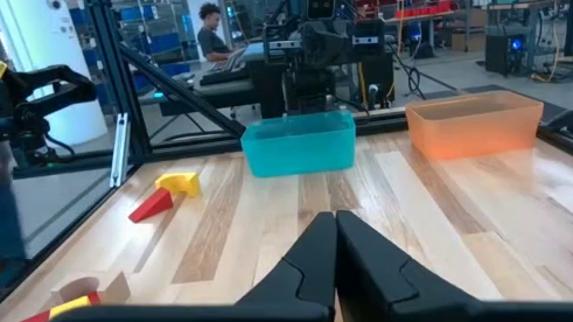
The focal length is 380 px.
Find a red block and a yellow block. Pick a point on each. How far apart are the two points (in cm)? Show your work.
Red block: pixel (159, 202), depth ~ 55.8 cm
Yellow block: pixel (177, 182), depth ~ 59.7 cm
Gap across the image ~ 3.1 cm
Depth gap = 59.7 - 55.8 = 3.9 cm
Total distance = sqrt(gap across the image**2 + depth gap**2) = sqrt(3.1**2 + 3.9**2) = 5.0 cm
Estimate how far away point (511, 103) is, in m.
0.655
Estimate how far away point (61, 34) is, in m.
4.043
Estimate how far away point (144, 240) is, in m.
0.486
